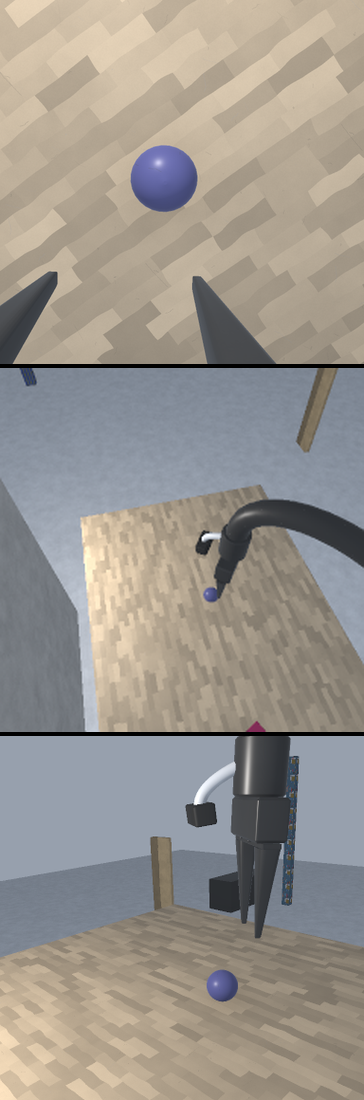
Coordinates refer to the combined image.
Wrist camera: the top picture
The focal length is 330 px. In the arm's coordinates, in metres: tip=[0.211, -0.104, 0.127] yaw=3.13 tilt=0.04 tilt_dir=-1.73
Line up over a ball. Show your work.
Ball: pixel (163, 178)
Spot straight below the gripper: (137, 219)
Offset right in the image ≈ 0.017 m
Offset up in the image ≈ 0.035 m
Image right, in the arm's axes = (cos(yaw), sin(yaw)) = (cos(3.13), sin(3.13)) = (-1.000, 0.012)
Image up, in the arm's axes = (-sin(yaw), cos(yaw)) = (-0.012, -1.000)
Move = offset right × image right + offset up × image up = 0.017 × (-1.000, 0.012) + 0.035 × (-0.012, -1.000) = (-0.017, -0.035) m
Target = tip + move = (0.211, -0.104) + (-0.017, -0.035) = (0.194, -0.139) m
Distance to move = √((-0.017)² + (-0.035)²) = 0.039 m
Lined up already (within 0.02 m)? 0.039 ≥ 0.02, so no
